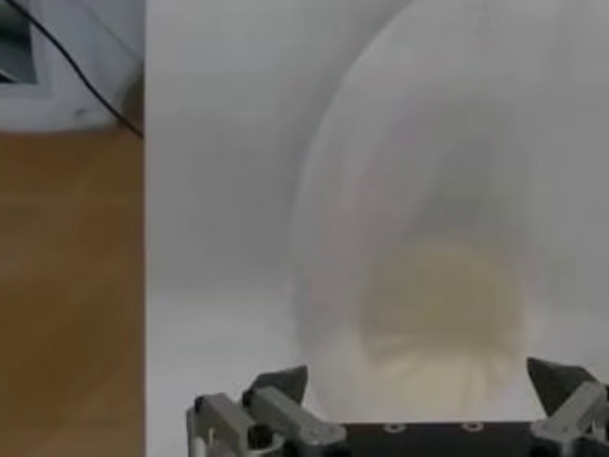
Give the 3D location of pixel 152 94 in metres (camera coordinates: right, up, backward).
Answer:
(-0.070, 0.063, -0.275)

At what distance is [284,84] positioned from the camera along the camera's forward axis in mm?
269

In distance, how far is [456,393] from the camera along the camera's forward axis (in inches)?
10.26

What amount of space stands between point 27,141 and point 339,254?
3.107ft

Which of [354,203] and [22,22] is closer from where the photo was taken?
[354,203]

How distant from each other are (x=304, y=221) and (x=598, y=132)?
0.152 metres

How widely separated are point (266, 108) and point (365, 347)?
0.412ft

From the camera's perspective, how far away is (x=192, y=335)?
27.8cm

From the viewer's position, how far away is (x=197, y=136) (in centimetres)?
27.4

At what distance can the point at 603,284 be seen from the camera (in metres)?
0.258

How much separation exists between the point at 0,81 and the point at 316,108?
749 millimetres

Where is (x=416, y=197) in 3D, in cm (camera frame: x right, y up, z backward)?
(5.5, 1.5, -26.1)

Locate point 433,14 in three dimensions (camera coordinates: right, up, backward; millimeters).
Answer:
(59, 98, -245)

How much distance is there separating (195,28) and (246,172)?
71mm

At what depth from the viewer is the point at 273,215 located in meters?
0.272

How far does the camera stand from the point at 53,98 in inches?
33.45

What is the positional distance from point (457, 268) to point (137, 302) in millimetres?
879

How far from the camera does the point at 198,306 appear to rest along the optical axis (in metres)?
0.277

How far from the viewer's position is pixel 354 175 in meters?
0.253

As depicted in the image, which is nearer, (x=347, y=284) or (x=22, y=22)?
(x=347, y=284)

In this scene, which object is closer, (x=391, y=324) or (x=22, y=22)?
(x=391, y=324)
